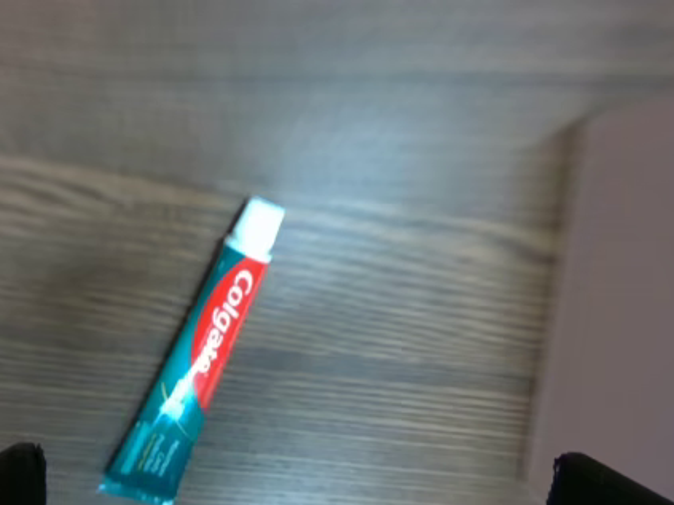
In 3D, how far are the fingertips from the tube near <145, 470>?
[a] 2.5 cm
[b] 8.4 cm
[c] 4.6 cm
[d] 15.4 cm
[d]
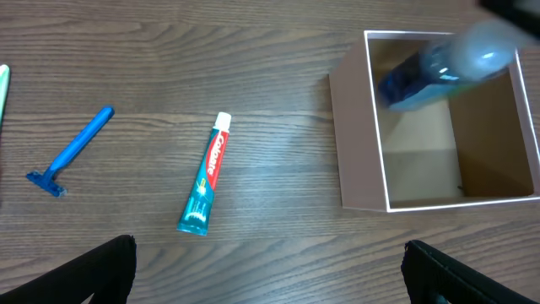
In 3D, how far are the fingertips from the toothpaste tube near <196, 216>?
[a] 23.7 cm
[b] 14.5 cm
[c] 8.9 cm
[a]
